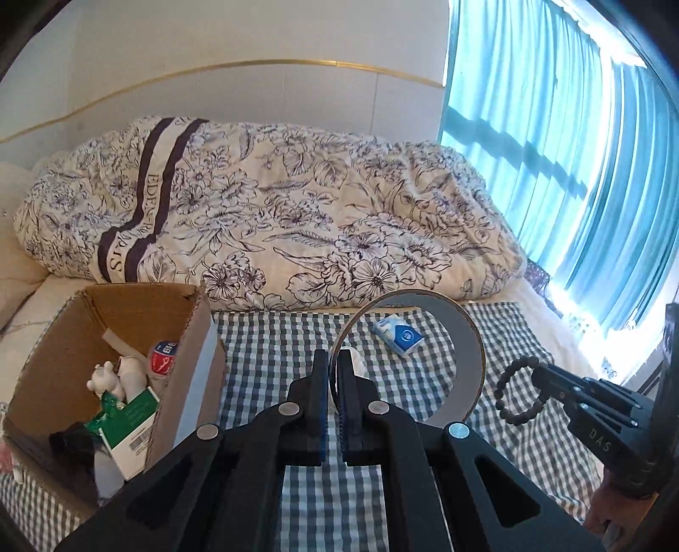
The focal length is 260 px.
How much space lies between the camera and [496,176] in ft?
3.908

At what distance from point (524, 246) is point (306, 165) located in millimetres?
1823

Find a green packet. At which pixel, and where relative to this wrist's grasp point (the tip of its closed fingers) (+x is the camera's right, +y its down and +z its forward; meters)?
(127, 416), offset (-0.213, 0.098, 0.062)

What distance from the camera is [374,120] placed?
970 mm

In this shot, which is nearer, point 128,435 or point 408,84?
point 128,435

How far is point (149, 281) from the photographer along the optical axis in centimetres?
40.2

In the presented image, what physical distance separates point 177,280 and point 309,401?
0.423m

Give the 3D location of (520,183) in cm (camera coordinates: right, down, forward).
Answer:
(119.1, -67.3, 120.8)

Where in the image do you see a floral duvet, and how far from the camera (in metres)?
(276,221), 0.541 metres

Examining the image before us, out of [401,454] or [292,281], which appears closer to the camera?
[401,454]

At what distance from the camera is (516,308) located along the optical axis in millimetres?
478

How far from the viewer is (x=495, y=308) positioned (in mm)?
483

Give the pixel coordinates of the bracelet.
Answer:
(520, 393)

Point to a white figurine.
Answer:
(102, 378)

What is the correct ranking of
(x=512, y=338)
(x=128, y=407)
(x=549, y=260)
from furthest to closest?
(x=549, y=260)
(x=512, y=338)
(x=128, y=407)

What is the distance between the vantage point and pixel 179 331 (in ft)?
1.014

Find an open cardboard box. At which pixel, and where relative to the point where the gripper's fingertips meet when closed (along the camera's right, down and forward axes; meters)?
(127,297), offset (-0.266, -0.026, 0.141)

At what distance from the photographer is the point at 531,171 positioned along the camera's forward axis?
1.144 m

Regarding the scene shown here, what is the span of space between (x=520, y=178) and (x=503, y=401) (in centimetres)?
152.7

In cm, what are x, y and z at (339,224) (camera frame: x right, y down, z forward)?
(2.2, -14.2, 54.7)

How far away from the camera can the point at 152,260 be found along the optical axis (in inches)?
16.60

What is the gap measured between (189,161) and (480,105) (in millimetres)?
1392
